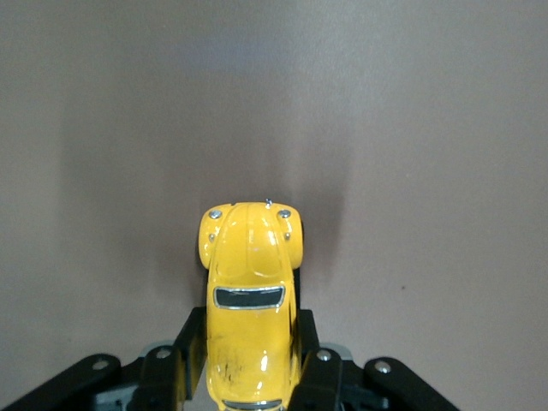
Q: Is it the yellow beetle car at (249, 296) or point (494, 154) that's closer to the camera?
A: Going with the yellow beetle car at (249, 296).
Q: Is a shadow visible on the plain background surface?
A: Yes, a shadow is visible.
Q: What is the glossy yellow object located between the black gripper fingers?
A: It is a toy car.
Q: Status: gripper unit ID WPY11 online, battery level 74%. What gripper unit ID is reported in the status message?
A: WPY11
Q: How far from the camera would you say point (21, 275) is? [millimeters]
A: Estimated at 160 mm.
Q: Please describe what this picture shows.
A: The picture shows a yellow toy car positioned between the black fingers of a gripper, above a plain greyish surface.
